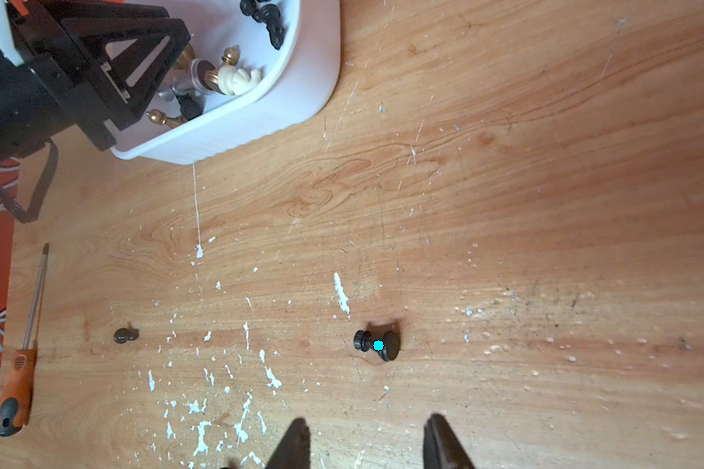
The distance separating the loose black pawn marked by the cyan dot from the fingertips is 4.8 inches.
